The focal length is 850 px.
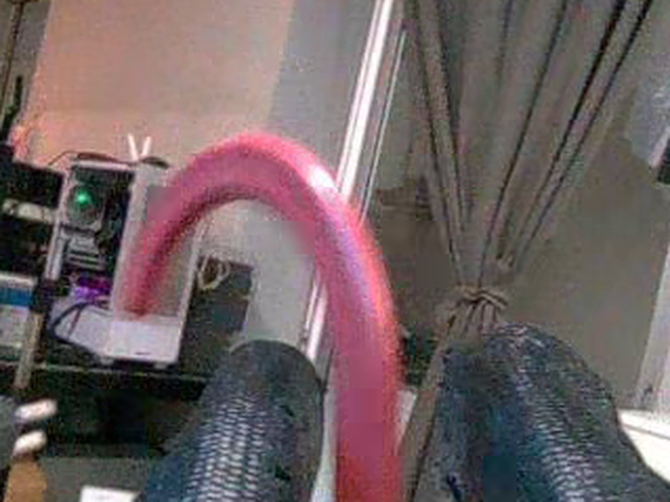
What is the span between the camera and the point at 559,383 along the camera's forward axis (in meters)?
0.079

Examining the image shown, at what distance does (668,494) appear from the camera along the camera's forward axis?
68 millimetres

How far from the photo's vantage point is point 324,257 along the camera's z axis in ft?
0.287

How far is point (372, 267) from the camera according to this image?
8.8 cm

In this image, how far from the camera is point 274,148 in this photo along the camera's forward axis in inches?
3.75

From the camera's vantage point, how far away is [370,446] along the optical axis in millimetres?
85

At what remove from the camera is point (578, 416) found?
0.073 m

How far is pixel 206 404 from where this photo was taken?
77 millimetres
